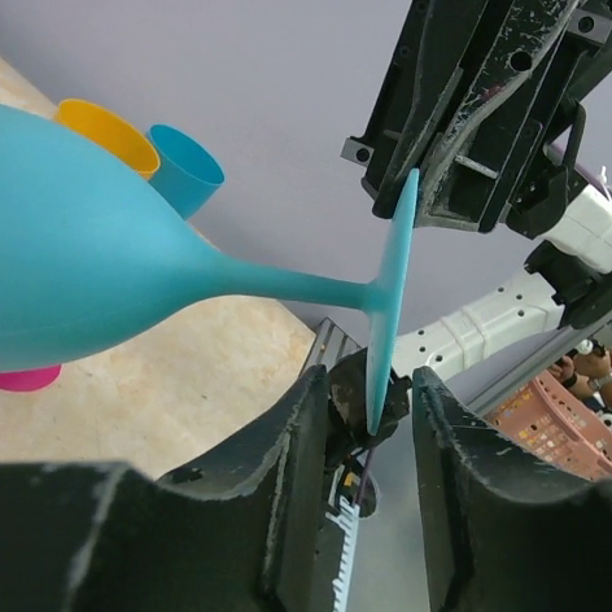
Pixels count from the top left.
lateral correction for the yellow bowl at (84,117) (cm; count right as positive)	-23.8
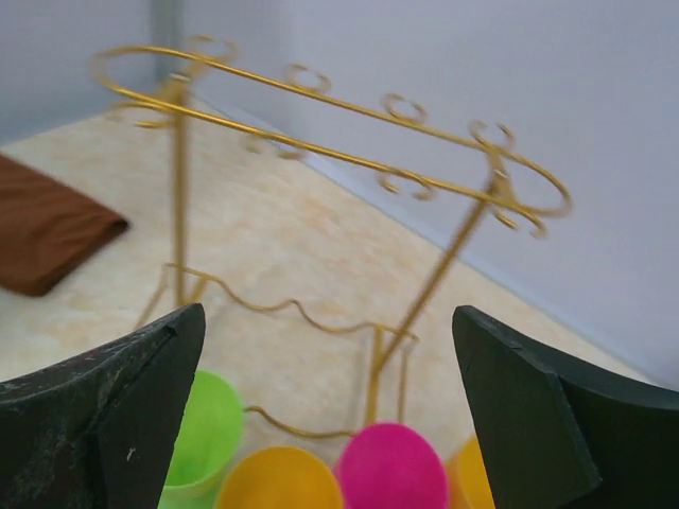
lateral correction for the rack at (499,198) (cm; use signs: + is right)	10.8
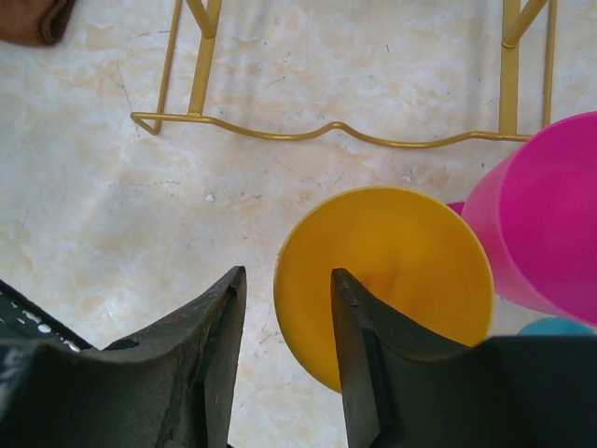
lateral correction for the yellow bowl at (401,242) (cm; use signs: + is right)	4.9
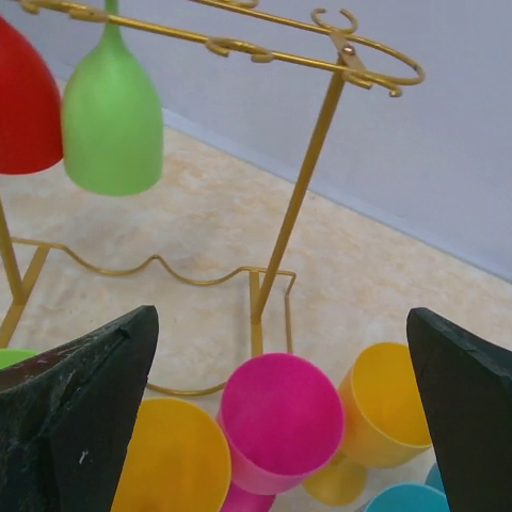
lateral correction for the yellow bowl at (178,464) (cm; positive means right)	-7.7
